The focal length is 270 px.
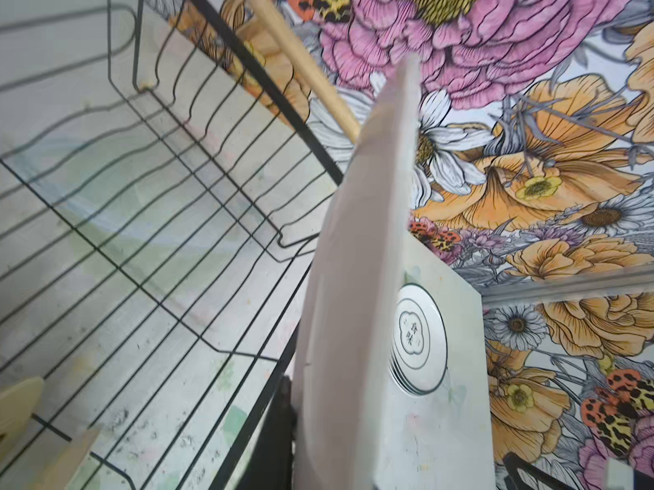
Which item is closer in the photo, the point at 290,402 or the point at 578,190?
the point at 290,402

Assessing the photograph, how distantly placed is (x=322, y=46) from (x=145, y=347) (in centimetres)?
42.7

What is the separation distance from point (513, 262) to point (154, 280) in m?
0.78

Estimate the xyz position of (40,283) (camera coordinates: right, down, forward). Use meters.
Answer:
(-0.264, 0.033, 0.234)

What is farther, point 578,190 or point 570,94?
point 578,190

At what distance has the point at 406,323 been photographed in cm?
53.9

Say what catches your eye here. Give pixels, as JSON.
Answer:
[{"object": "teal-rimmed plate", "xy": [357, 297]}]

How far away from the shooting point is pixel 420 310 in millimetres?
575

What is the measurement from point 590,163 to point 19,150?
0.76 m

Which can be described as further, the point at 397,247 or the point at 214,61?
the point at 214,61

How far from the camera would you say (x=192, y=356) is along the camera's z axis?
0.995ft

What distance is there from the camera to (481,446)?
629 millimetres

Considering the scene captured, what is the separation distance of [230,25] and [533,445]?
38.64 inches

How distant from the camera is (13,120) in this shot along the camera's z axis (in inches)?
9.69

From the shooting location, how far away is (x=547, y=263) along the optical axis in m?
0.70

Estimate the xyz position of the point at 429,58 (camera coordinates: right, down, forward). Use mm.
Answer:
(140, -241, 384)

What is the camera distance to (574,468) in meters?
0.61

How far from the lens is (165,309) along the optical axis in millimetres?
295
